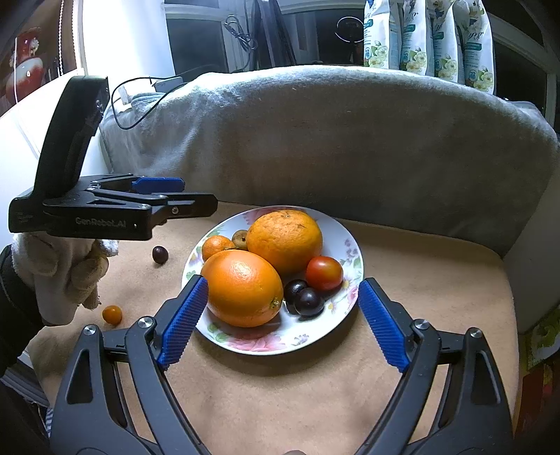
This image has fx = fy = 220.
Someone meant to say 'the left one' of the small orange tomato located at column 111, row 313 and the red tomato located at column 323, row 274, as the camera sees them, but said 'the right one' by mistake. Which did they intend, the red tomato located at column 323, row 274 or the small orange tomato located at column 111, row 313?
the small orange tomato
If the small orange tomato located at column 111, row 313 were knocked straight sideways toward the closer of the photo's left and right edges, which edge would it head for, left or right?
left
